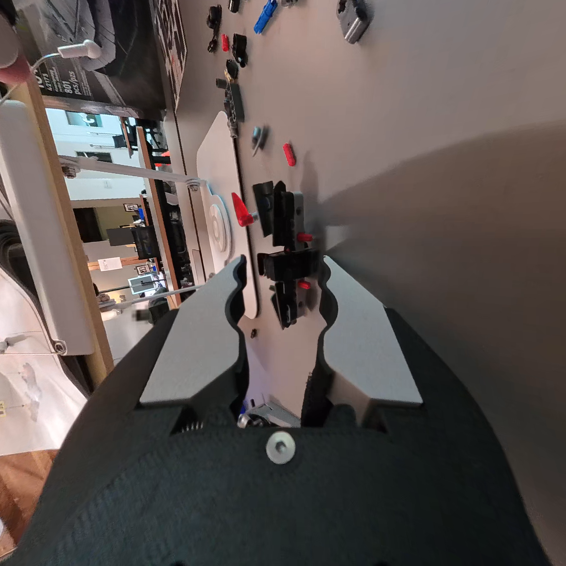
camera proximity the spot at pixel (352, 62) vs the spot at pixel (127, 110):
the spot at pixel (352, 62)
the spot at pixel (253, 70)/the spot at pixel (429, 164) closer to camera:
the spot at pixel (429, 164)
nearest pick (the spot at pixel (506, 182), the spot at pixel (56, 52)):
the spot at pixel (506, 182)
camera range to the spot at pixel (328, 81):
120 mm
